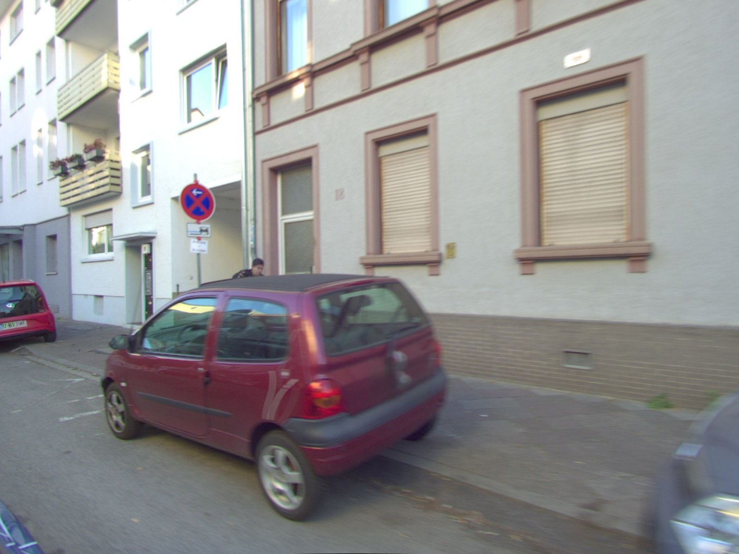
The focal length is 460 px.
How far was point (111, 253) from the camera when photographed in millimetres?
13617

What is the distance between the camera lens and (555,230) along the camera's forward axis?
5.56 meters

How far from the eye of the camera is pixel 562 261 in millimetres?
5347

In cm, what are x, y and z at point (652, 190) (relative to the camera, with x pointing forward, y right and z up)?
(476, 287, 85)

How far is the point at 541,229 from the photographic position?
18.4 ft

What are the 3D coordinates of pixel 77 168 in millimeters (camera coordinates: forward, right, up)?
(13950, -9014, 3260)

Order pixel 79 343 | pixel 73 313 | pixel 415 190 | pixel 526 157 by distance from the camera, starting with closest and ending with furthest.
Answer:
pixel 526 157, pixel 415 190, pixel 79 343, pixel 73 313

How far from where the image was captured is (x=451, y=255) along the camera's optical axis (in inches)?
245

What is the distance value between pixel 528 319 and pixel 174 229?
29.0 feet

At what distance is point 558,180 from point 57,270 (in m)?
17.8

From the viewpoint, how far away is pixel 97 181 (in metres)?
14.7

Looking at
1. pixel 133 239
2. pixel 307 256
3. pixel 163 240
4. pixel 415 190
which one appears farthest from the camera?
pixel 133 239

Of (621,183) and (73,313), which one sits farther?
(73,313)

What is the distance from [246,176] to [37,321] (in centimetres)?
583

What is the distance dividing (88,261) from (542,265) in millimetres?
14119

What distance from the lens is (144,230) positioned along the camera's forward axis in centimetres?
1191

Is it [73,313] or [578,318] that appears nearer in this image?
[578,318]

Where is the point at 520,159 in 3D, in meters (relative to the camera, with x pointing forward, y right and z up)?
(5.63, 1.83, 1.38)

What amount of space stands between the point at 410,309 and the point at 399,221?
373 cm

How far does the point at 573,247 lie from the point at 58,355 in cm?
928

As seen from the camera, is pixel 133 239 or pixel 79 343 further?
pixel 133 239

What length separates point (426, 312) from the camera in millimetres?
3561

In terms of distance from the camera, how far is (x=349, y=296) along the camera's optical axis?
10.2 ft
